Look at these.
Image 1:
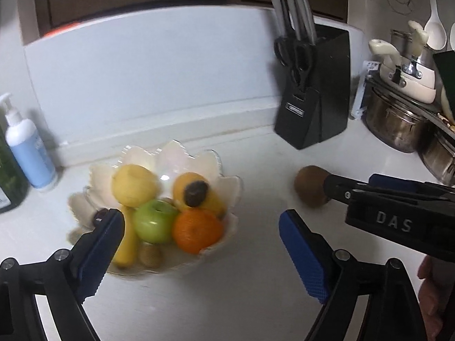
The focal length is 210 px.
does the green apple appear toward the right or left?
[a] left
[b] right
a
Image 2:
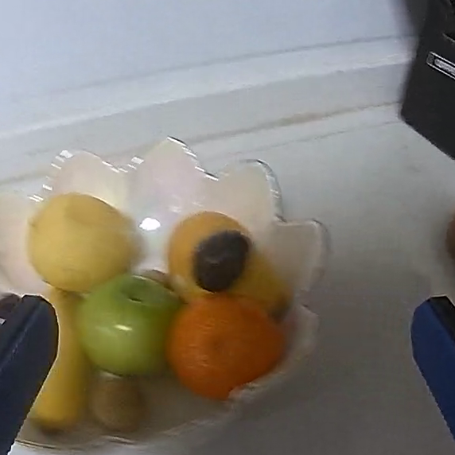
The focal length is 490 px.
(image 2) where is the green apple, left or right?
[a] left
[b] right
a
